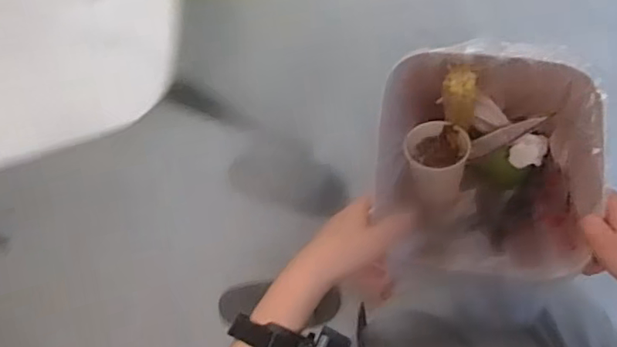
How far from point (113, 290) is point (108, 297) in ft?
0.090

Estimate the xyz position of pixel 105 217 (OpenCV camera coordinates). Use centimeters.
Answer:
(-56.9, 12.6, 160.2)

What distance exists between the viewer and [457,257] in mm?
523

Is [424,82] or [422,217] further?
[422,217]

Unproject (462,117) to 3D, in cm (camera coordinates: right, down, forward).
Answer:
(16.5, -5.9, 59.7)

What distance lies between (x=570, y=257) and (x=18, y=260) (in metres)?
1.450

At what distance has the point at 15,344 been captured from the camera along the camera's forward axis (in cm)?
157.8

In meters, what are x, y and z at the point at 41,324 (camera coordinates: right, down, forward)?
(-0.736, 0.420, 1.568)

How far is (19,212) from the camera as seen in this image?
1.520 metres

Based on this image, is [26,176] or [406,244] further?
[26,176]

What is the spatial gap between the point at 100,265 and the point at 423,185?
122.4cm

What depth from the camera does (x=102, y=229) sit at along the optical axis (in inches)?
62.35

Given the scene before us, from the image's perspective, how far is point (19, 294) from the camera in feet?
5.161

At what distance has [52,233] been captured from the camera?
1560 mm

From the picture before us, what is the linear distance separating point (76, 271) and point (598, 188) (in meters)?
1.456

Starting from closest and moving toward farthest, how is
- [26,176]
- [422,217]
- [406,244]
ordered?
[406,244] → [422,217] → [26,176]

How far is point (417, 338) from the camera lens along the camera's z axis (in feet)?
1.861

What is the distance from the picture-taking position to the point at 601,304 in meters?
0.750

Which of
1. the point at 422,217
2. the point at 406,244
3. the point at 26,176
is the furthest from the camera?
the point at 26,176

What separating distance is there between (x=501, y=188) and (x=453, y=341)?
0.234 metres

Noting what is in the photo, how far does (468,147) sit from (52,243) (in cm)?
129.6

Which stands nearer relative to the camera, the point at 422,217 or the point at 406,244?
the point at 406,244

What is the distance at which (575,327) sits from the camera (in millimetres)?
619
